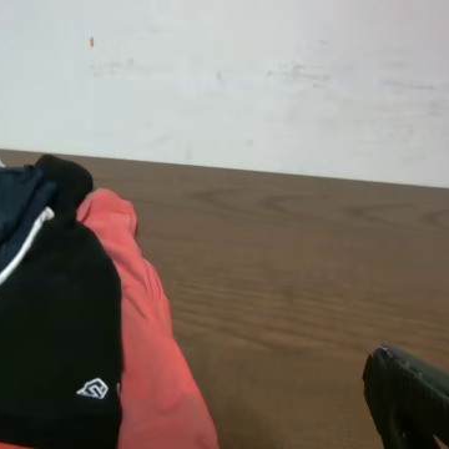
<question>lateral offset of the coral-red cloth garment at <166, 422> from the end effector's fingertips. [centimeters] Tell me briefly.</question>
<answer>Looks like 0.6 cm to the left.</answer>
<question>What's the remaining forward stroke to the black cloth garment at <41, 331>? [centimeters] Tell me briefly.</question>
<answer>I'd say 16.1 cm.</answer>
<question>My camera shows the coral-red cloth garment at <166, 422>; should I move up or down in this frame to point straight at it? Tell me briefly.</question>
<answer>Down, in its own frame.</answer>
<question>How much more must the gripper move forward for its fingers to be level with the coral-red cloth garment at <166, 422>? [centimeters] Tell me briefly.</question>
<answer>9.8 cm along the approach axis.</answer>
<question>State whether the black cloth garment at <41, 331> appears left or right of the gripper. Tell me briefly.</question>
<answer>The answer is left.</answer>
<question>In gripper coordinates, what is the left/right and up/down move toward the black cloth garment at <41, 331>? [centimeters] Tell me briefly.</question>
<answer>It's 9.9 cm to the left and 12.8 cm down.</answer>
